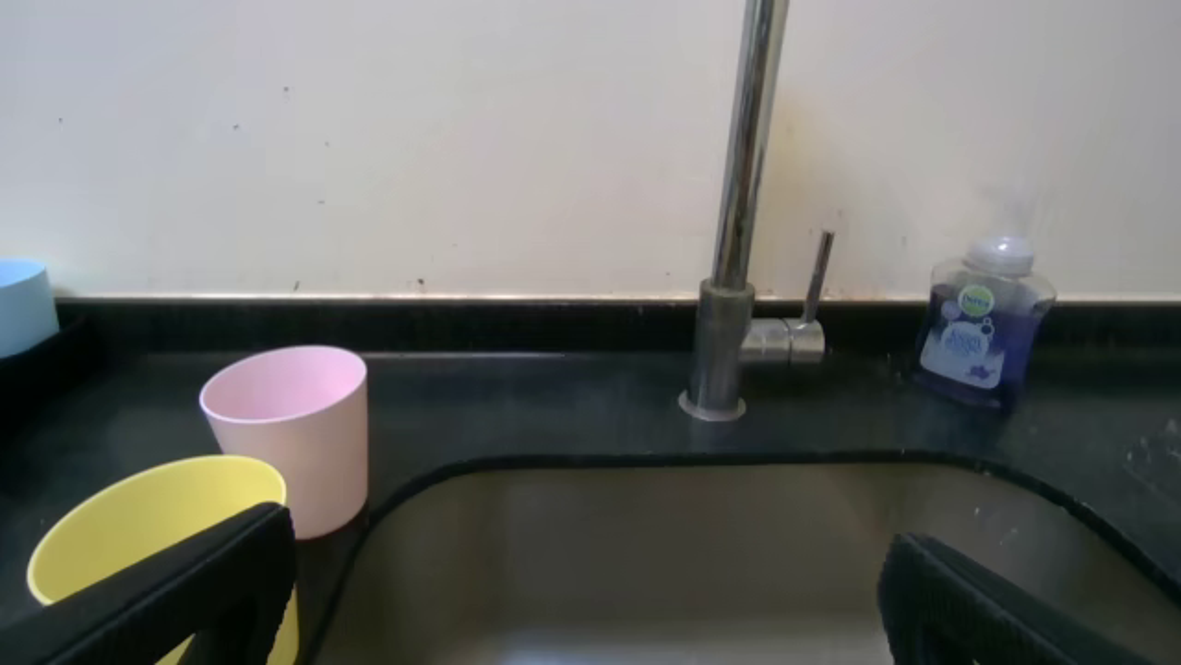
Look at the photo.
**Question:** If someone slid the yellow cup at (174, 499) over to the white cup at (30, 289), would it travel up or down in the frame?
**Answer:** up

**Question:** In this image, would the yellow cup at (174, 499) be right or left of the soap bottle?
**Answer:** left

**Question:** To place the pink cup at (255, 396) at the faucet, which direction across the image would it travel, left or right?
**Answer:** right

**Question:** Horizontal direction for moving the soap bottle to the white cup at (30, 289)? (left/right)
**Answer:** left

**Question:** To reach the faucet in this image, which way should the yellow cup at (174, 499) go vertically?
**Answer:** up

**Question:** Toward the soap bottle: does the yellow cup at (174, 499) go closer to the camera or farther from the camera?
**Answer:** farther

**Question:** If someone dragged the yellow cup at (174, 499) to the faucet, would that drag bring the object closer to the camera or farther from it?
**Answer:** farther

